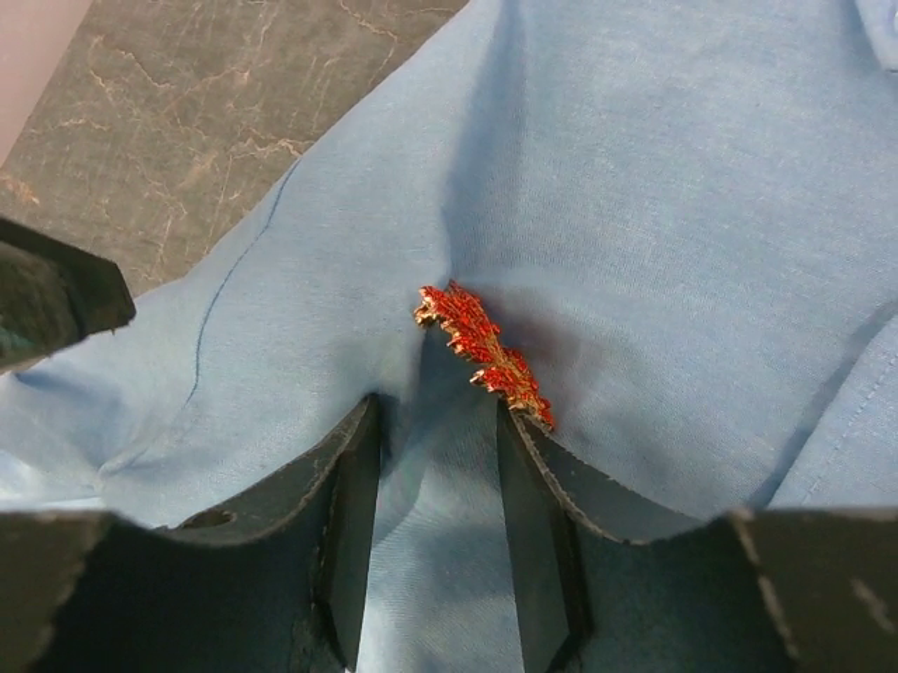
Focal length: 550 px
For a narrow frame that holds only half the photo, right or left, which half should go in so the part of the shirt seen at x=674, y=182 is excluded?
Answer:
left
If someone looks at this photo as it is, which side, left or right, should they search for the shirt seen at x=674, y=182?
Answer:
right
